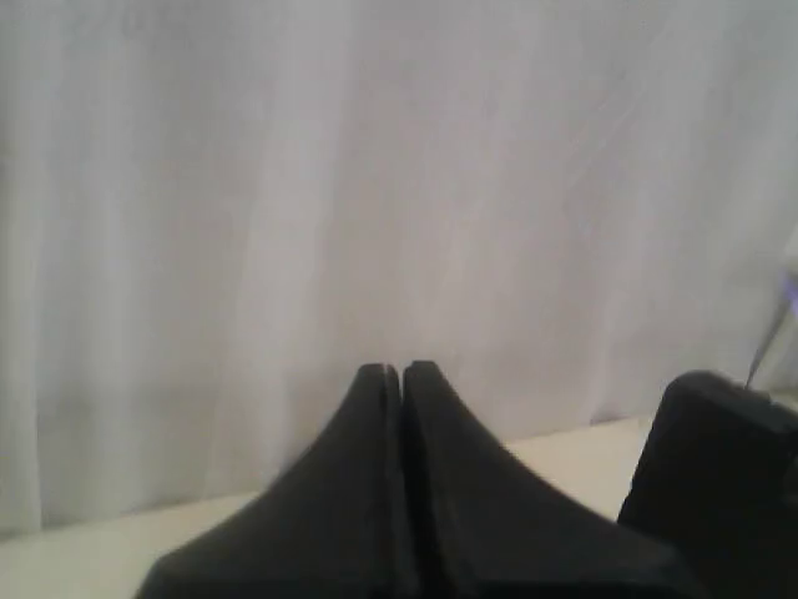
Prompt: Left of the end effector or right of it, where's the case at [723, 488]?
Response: The case at [723, 488]? right.

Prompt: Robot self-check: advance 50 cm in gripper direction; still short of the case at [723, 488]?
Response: No.

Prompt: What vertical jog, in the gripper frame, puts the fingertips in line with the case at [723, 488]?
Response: Go 21.3 cm down.

